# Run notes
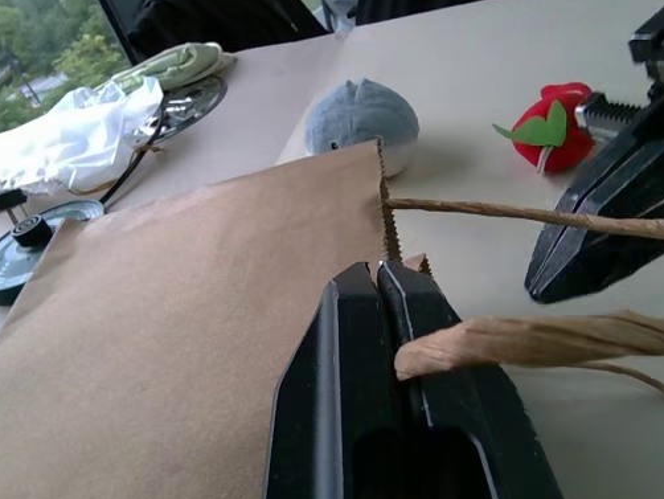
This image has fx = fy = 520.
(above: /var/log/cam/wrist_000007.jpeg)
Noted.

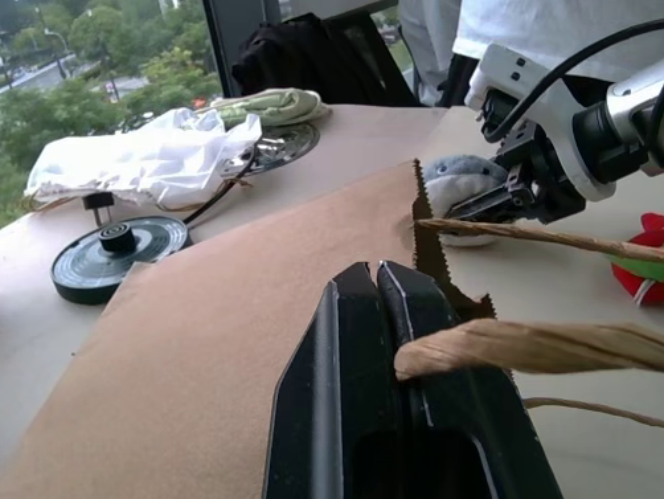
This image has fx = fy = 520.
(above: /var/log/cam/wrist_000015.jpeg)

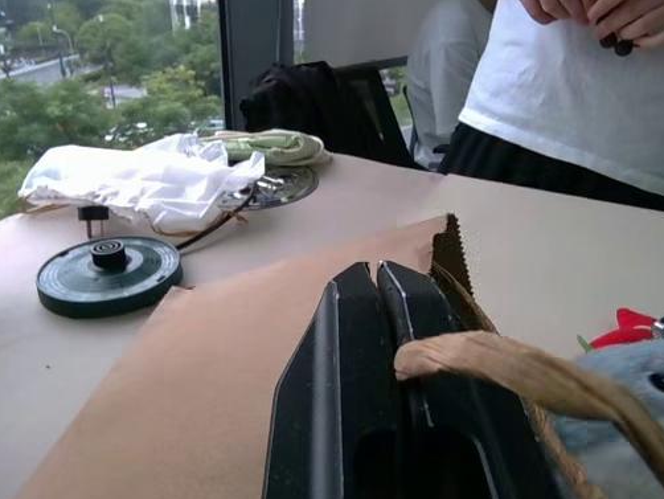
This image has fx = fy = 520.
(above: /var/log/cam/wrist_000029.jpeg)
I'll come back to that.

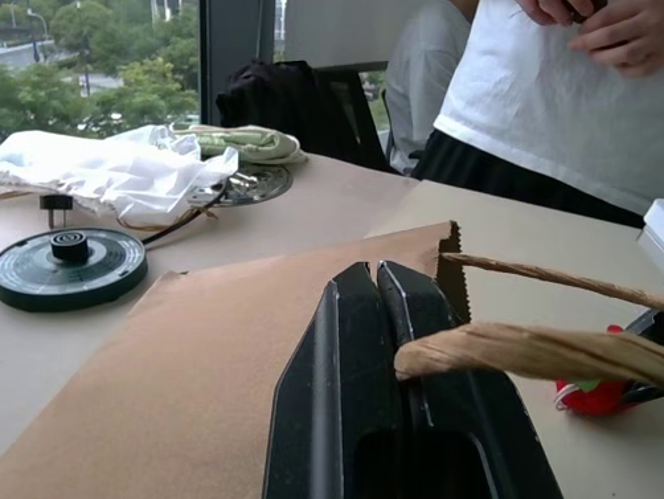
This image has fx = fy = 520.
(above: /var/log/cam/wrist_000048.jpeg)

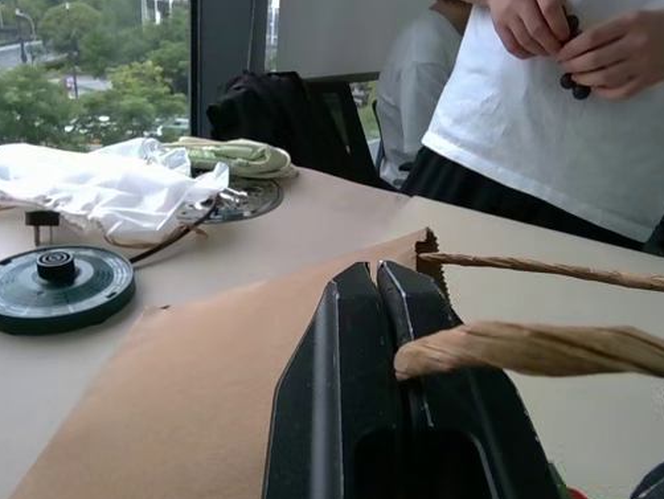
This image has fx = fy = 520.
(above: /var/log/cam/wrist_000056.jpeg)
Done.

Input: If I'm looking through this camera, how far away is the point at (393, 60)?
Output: 103.2 cm
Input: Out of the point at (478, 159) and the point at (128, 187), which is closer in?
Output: The point at (128, 187)
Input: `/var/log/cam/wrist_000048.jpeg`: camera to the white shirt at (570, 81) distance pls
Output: 66.6 cm
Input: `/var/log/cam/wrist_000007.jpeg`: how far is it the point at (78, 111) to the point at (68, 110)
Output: 2.7 cm
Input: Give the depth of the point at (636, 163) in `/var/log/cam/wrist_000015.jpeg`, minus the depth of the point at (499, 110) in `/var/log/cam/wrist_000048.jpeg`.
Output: -44.2 cm
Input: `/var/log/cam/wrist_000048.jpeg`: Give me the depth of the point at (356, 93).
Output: 104.1 cm
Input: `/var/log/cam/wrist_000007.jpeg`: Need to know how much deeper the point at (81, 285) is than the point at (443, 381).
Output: 13.8 cm
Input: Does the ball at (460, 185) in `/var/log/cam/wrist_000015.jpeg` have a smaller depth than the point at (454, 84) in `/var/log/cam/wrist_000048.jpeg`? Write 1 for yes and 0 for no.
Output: 1
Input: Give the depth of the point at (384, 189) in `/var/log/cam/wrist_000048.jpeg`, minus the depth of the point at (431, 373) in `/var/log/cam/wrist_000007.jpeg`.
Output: 63.1 cm
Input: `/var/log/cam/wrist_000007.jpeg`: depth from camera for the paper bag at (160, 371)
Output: 13.8 cm
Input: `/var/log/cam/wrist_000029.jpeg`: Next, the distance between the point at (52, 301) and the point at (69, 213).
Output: 19.4 cm
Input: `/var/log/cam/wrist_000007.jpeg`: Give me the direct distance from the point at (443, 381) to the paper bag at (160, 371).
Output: 9.9 cm
